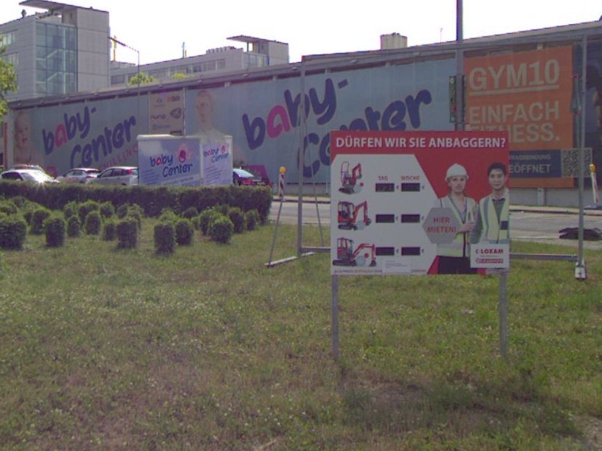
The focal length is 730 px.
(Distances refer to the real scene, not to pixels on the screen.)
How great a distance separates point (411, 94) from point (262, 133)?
32.4 feet

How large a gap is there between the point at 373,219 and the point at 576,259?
21.3ft

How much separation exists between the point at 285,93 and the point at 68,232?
102 ft

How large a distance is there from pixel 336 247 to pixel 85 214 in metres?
10.7

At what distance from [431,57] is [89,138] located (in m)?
27.6

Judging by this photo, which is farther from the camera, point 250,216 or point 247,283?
point 250,216

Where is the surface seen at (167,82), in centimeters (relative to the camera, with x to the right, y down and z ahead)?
(-907, -941, 4892)

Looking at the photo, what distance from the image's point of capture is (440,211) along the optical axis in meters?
5.60

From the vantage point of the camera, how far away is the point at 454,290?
8.23 metres

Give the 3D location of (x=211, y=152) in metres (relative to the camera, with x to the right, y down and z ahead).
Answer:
(-2.89, -2.27, 23.39)

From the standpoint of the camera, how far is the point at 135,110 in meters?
51.5

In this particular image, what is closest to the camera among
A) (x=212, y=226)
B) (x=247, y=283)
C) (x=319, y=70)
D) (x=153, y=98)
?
(x=247, y=283)

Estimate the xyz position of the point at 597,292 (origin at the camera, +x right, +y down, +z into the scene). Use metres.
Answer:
(2.84, 0.61, 8.06)

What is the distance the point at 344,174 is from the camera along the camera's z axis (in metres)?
5.45

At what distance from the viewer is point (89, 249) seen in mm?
11425

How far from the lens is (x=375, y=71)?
39695mm

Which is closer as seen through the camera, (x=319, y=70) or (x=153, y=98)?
(x=319, y=70)

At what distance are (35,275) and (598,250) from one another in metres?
8.75

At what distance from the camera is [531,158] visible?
116 feet

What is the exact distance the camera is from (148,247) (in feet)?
39.7

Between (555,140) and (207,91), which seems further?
(207,91)

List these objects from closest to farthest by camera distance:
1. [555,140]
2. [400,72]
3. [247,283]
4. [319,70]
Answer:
[247,283], [555,140], [400,72], [319,70]

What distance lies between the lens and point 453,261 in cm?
565
